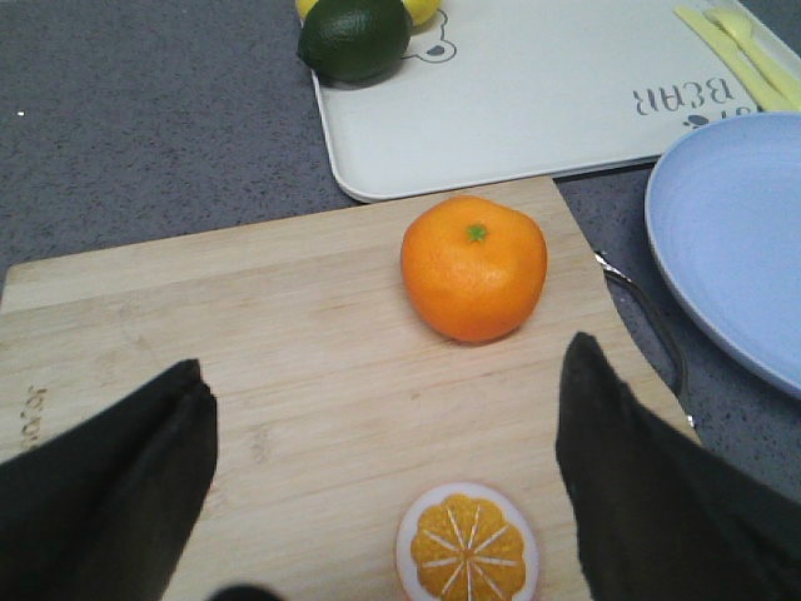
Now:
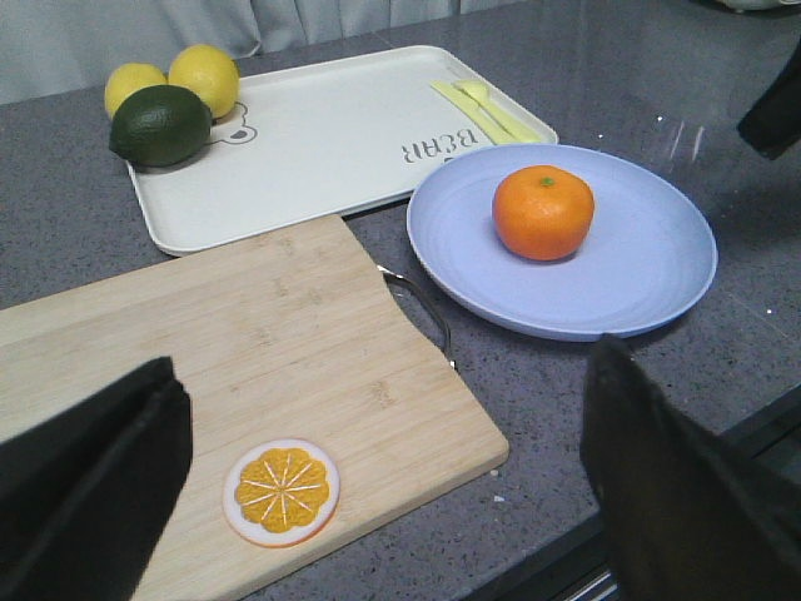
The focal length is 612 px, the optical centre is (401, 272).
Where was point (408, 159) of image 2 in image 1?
[640, 110]
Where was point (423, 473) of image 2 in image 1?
hidden
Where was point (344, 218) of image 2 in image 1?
[556, 181]
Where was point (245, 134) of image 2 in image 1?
[443, 51]
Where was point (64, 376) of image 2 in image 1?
[230, 335]
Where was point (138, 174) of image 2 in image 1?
[322, 87]
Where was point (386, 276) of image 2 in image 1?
[605, 272]
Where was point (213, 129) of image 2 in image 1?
[410, 41]
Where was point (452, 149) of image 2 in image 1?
[698, 104]
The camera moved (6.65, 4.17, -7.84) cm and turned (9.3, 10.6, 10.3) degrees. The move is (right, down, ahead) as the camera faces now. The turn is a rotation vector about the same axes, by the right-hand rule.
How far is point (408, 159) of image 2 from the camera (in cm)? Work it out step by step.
In image 1: (640, 110)
Lens distortion: small
Corrected for the turn = (640, 110) rotated by (-9.3, -10.6, -10.3) degrees = (491, 191)
Disparity in x = 491 − 408 = 83 px
Pixels from centre = 491 − 401 = 90 px
Depth = (focal length × move right − pixels from centre × move ahead) / disparity = (612 × 6.65 − 90 × (-7.84)) / 83 = (4069.8 − (-705.6)) / 83 = 4775.4 / 83 = 57.5 cm
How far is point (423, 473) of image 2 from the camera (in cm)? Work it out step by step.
In image 1: hidden, so can't triangulate
Estimated depth ≈ 32.8 cm
